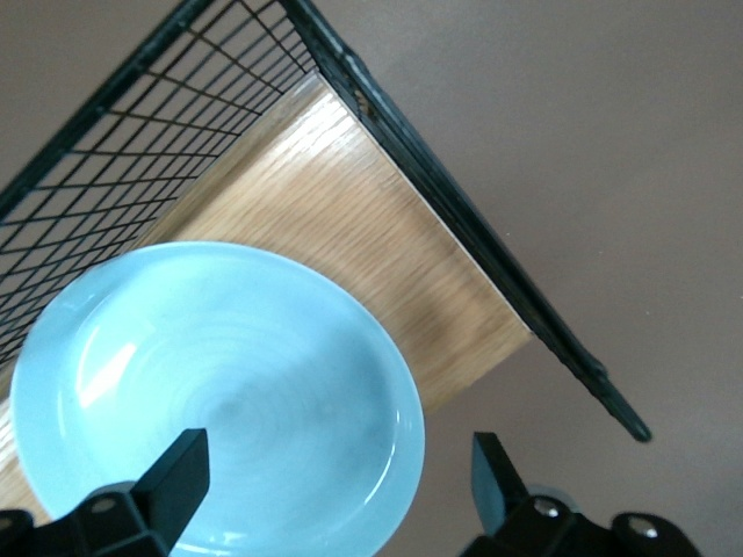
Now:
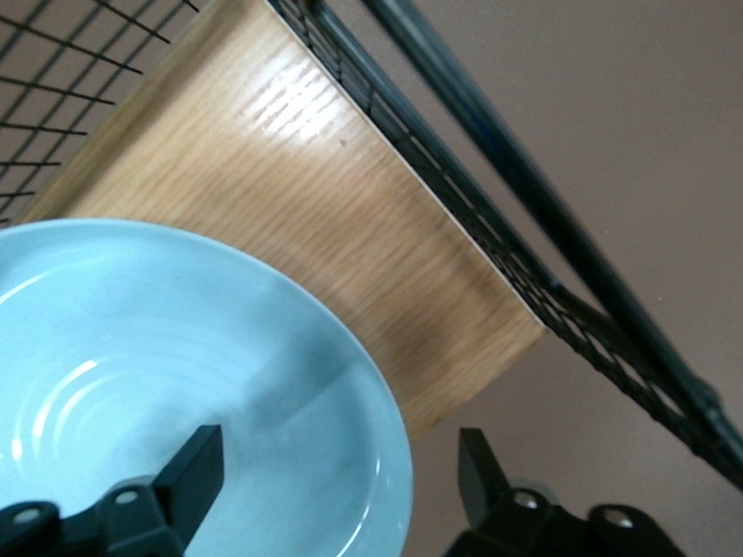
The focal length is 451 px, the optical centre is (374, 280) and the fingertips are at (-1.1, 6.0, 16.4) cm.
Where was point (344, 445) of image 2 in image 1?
[372, 417]
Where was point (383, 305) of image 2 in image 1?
[407, 310]
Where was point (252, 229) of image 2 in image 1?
[312, 249]
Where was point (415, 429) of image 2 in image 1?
[427, 406]
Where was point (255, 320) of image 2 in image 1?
[312, 317]
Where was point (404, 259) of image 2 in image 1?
[424, 276]
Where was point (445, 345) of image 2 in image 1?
[452, 342]
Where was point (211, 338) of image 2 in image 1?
[278, 329]
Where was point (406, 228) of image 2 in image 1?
[426, 252]
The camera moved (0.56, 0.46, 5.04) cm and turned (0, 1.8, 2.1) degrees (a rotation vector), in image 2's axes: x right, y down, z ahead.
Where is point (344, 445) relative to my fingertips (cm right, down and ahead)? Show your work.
Same point in image 1: (372, 417)
Lens distortion: small
With the camera's turn undone = (372, 417) rotated by (0, -1.8, -2.1) degrees = (363, 417)
Parallax in y = 417 - 445 = -28 px
Pixels from centre = 417 - 280 = 137 px
Depth = (focal length × move down - pixels from centre × move ahead) / parallax = (451 × 0.46 - 137 × 5.04) / (-28) = (207.46 - 690.48) / (-28) = -483.02 / (-28) = 17.3 cm
Right of the camera = (x - centre x) × depth / focal length = (344 - 374) × 17.3 / 451 = -1.2 cm
Down from the camera = (y - centre y) × depth / focal length = (445 - 280) × 17.3 / 451 = 6.3 cm
From the fingertips = (right, down, depth) - fingertips = (-1.2, 6.3, 17.3) - (-1.1, 6.0, 16.4) = (-0.1, 0.3, 0.9) cm
Between the fingers? maybe
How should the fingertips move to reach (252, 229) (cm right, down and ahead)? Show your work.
Same point in image 1: (312, 249)
Lens distortion: small
With the camera's turn undone = (312, 249) rotated by (0, -1.8, -2.1) degrees = (296, 251)
Parallax in x = 296 - 252 = 44 px
Pixels from centre = 296 - 374 = -78 px
Depth = (focal length × move right - pixels from centre × move ahead) / parallax = (451 × 0.56 - (-78) × 5.04) / 44 = (252.56 - (-393.12)) / 44 = 645.68 / 44 = 14.7 cm
Right of the camera = (x - centre x) × depth / focal length = (252 - 374) × 14.7 / 451 = -4.0 cm
Down from the camera = (y - centre y) × depth / focal length = (229 - 280) × 14.7 / 451 = -1.7 cm
From the fingertips = (right, down, depth) - fingertips = (-4.0, -1.7, 14.7) - (-1.1, 6.0, 16.4) = (-2.9, -7.7, -1.7) cm
Between the fingers? no
